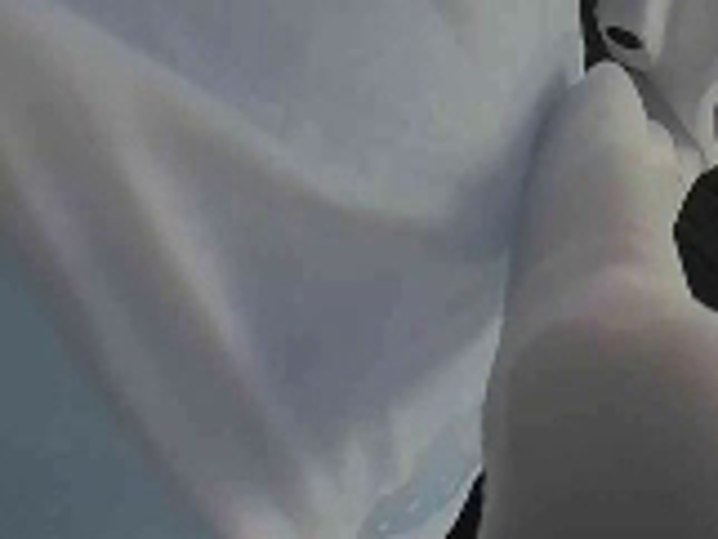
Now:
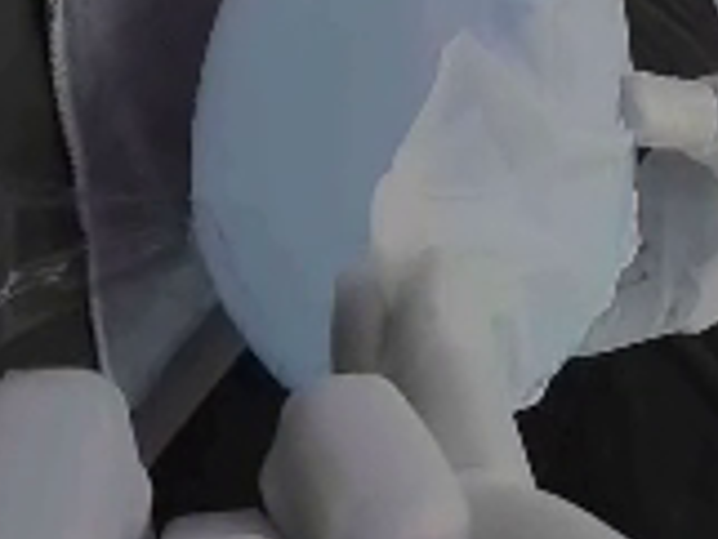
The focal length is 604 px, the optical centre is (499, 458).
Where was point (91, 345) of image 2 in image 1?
out of view
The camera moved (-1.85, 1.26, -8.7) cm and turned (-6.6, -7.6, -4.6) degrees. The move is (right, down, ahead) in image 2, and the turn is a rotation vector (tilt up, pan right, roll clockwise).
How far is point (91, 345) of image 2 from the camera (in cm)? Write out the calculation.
Match in image 1: out of view, so can't triangulate
Depth ≈ 22.8 cm
